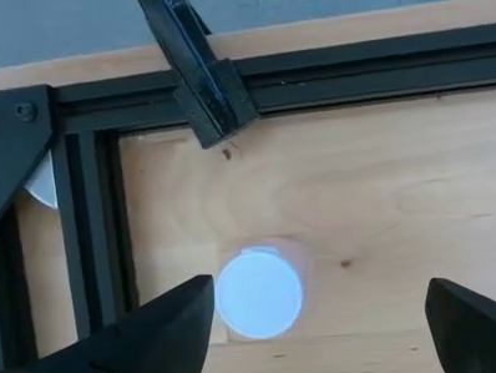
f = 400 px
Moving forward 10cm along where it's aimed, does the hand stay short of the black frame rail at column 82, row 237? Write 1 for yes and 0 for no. 0
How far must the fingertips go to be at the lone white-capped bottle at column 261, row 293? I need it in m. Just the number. 0.018
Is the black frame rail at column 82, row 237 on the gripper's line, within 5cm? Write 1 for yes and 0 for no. 0
